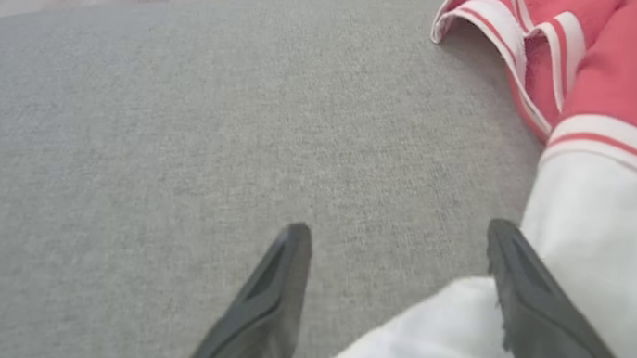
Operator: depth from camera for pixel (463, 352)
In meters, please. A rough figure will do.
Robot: 0.11 m
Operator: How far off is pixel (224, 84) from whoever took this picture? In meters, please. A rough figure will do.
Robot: 0.24 m
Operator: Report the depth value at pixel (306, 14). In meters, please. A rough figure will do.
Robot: 0.31 m
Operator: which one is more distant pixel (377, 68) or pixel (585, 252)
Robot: pixel (377, 68)
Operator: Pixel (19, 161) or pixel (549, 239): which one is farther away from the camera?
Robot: pixel (19, 161)
